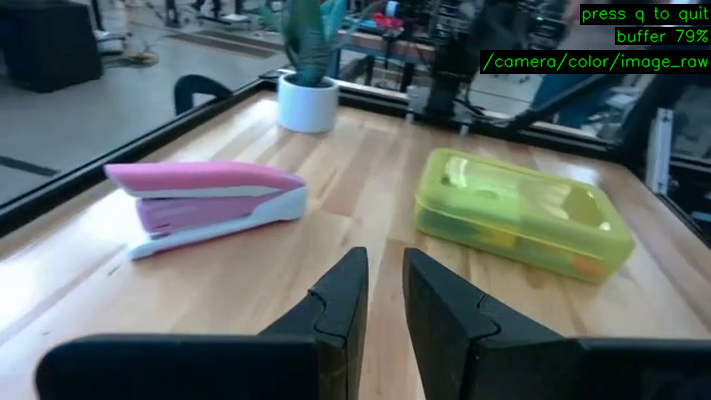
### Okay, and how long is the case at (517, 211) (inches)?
8.2 inches

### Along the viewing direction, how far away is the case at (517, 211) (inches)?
14.1 inches

